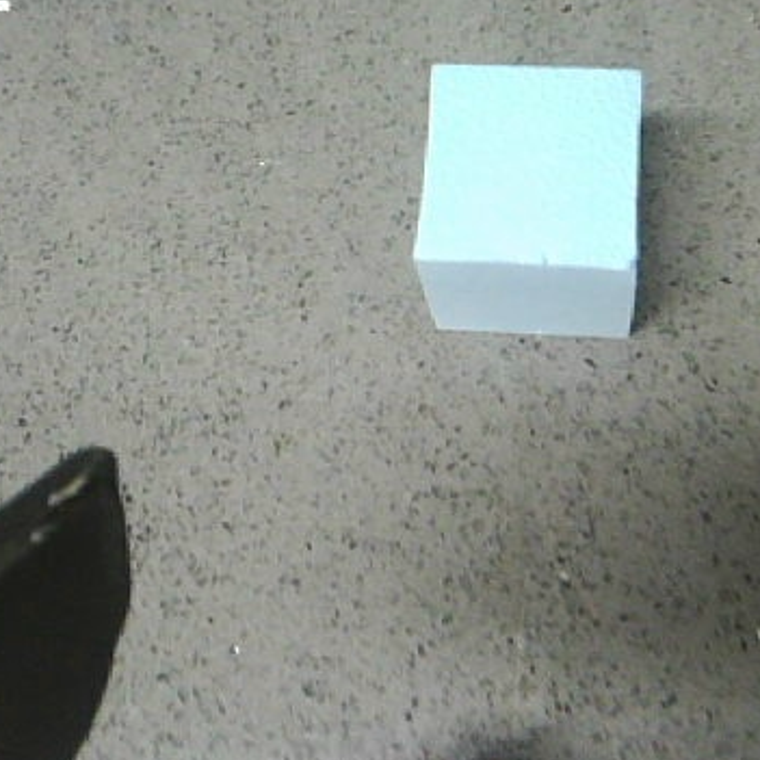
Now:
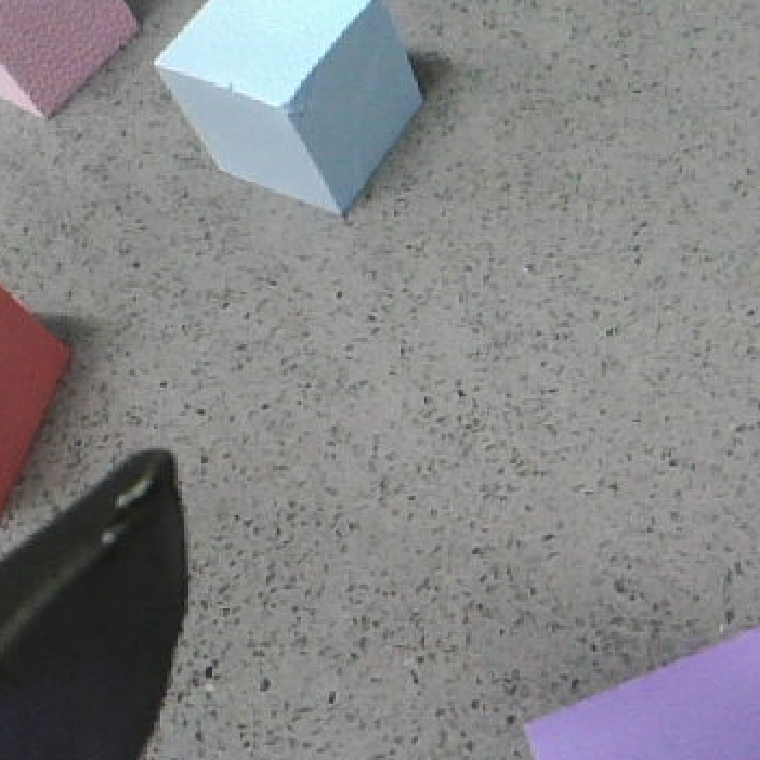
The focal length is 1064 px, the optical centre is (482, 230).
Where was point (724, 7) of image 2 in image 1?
[374, 2]
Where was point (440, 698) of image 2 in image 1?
out of view
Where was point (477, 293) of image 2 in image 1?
[136, 374]
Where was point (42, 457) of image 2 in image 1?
out of view
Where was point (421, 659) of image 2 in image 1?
out of view
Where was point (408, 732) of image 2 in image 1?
out of view
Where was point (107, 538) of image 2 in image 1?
on the gripper
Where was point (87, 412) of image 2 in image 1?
out of view
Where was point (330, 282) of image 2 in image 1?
out of view
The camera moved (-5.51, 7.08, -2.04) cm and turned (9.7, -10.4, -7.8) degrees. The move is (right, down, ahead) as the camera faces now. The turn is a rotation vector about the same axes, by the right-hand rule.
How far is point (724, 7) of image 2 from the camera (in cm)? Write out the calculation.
Same point in image 1: (374, 2)
Lens distortion: small
With the camera's turn undone = (374, 2) rotated by (-9.7, 10.4, 7.8) degrees = (587, 186)
Parallax in y = 186 - 7 = 179 px
Pixels from centre = 186 - 230 = -44 px
Depth = (focal length * move down - pixels from centre * move ahead) / parallax = (1064 * 7.08 - (-44) * (-2.04)) / 179 = (7533.12 - 89.76) / 179 = 7443.36 / 179 = 41.6 cm
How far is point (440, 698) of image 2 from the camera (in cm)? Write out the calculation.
Same point in image 1: out of view, so can't triangulate
Depth by eye ~ 29.1 cm
